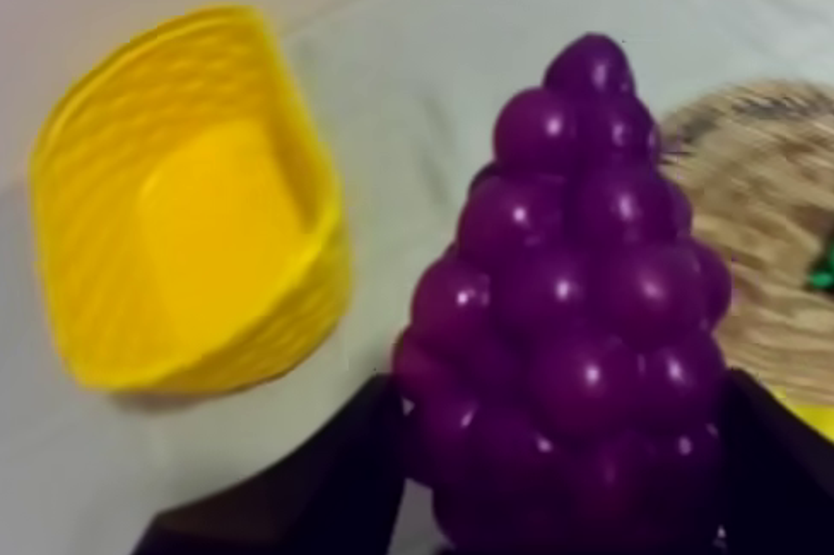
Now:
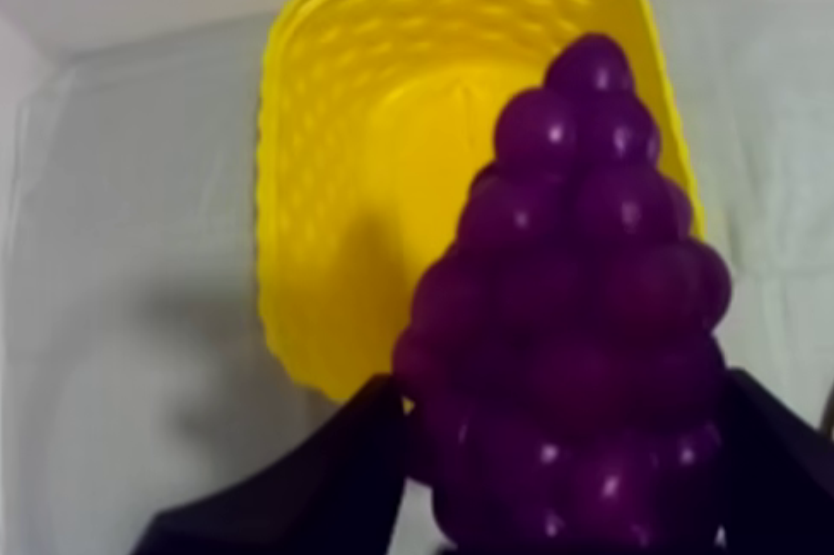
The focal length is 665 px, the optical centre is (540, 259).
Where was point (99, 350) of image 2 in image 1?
out of view
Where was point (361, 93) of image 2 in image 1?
[124, 188]
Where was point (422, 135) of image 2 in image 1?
[178, 204]
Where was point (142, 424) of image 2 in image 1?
[41, 508]
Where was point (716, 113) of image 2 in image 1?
[400, 95]
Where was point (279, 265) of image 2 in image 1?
[63, 317]
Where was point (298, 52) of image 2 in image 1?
[56, 168]
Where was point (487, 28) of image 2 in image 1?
[197, 102]
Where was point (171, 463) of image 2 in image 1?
[68, 532]
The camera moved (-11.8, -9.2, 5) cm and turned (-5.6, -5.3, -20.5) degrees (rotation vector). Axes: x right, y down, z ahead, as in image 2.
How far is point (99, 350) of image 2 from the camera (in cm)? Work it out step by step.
Match in image 1: out of view, so can't triangulate
Depth ~ 36.9 cm
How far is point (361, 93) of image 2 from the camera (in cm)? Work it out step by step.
Match in image 1: (124, 188)
Lens distortion: too large to triangulate
Depth ~ 39.0 cm
